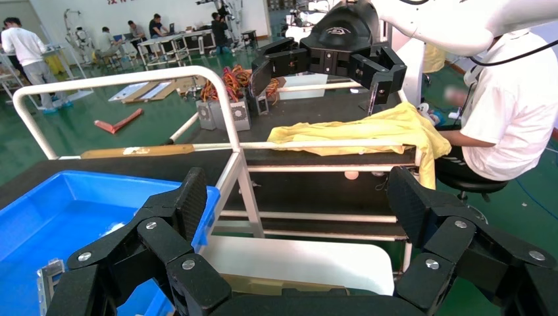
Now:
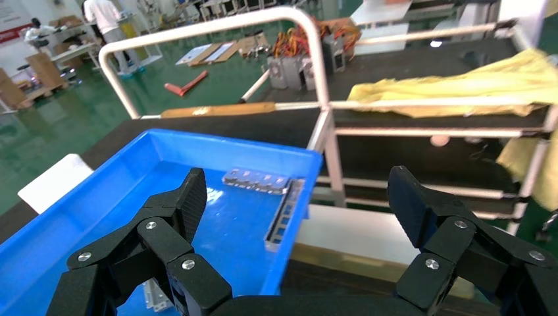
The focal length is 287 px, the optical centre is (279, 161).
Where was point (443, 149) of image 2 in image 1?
[354, 182]
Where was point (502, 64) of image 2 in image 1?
[387, 112]
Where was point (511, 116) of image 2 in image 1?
[393, 154]
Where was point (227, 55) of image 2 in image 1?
[164, 94]
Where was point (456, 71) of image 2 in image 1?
[356, 117]
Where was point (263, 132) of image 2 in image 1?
[179, 171]
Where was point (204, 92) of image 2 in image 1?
[139, 130]
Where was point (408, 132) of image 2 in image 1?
[317, 168]
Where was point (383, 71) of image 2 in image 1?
[300, 115]
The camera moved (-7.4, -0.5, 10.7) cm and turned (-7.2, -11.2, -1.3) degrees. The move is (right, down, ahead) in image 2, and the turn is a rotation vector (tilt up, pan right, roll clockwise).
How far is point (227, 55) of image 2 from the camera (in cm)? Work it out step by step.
In image 1: (164, 94)
Lens distortion: small
With the camera's turn undone = (164, 94) rotated by (7.2, 11.2, 1.3) degrees = (224, 58)
Parallax in x = 224 − 227 = -3 px, too small to triangulate
Estimated depth ≈ 505.0 cm
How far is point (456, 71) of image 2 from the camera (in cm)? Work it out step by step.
In image 1: (356, 117)
Lens distortion: small
With the camera's turn undone = (356, 117) rotated by (7.2, 11.2, 1.3) degrees = (425, 77)
Parallax in x = 425 − 456 = -31 px
Pixels from centre = 425 − 279 = 146 px
Depth = (focal length × move right − pixels from centre × move ahead) / parallax = (287 × (-7.4) − 146 × 10.7) / (-31) = (-2123.8 − 1562.2) / (-31) = -3686 / (-31) = 118.9 cm
